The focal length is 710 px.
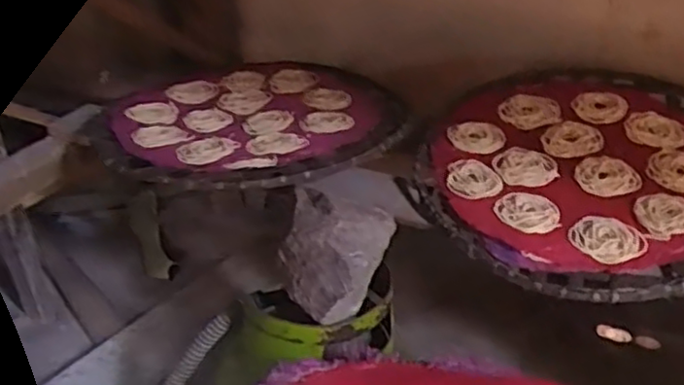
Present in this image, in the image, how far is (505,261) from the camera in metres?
0.774

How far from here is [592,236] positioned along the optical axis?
77.8 centimetres

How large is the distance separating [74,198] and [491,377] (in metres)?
1.196

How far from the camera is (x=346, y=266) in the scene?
713 mm

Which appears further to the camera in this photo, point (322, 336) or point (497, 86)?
point (497, 86)

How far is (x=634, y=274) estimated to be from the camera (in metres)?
0.744

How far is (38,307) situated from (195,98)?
504 millimetres

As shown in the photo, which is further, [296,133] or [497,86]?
[497,86]

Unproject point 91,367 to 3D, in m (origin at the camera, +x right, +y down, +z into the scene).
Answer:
(-0.382, 0.266, 1.087)

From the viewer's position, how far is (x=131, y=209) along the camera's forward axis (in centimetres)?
159.4

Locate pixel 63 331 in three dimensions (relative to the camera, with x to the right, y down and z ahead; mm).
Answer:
(-479, 238, 1226)

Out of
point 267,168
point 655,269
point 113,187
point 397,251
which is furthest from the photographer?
point 113,187

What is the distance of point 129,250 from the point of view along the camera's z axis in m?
1.454

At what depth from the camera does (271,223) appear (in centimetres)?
146.0

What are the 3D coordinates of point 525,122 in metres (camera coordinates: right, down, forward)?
(0.244, -0.094, 0.948)

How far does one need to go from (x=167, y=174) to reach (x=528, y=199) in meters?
0.414

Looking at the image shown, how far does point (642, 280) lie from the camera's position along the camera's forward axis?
0.735 m

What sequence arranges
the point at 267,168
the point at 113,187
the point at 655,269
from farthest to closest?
the point at 113,187
the point at 267,168
the point at 655,269

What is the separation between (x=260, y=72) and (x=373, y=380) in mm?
571

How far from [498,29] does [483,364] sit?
2.638 feet

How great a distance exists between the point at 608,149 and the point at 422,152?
23.1cm

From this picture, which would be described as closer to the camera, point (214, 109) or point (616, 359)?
point (214, 109)

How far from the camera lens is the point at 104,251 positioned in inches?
56.86
